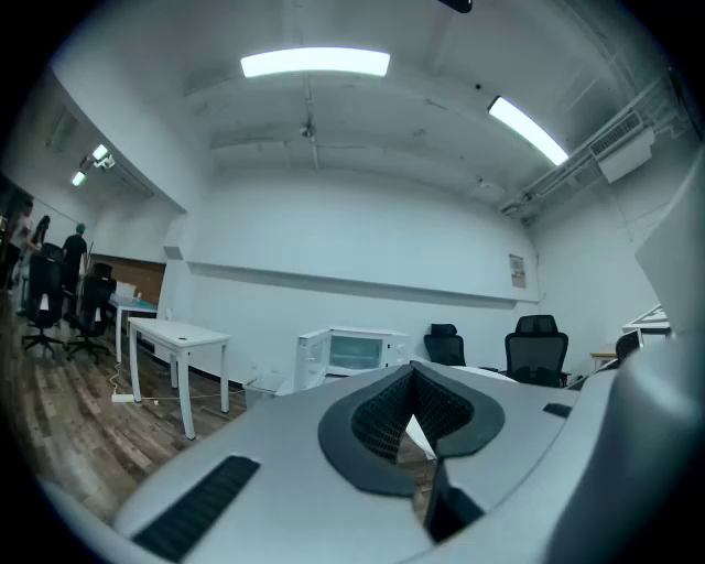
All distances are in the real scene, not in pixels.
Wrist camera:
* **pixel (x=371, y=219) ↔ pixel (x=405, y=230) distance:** 0.46 m
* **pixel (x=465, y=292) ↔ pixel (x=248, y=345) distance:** 2.81 m
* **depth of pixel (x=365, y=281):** 1.86 m
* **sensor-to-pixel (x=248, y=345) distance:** 1.70 m
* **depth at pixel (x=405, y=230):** 2.04 m
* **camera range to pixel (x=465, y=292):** 1.98 m
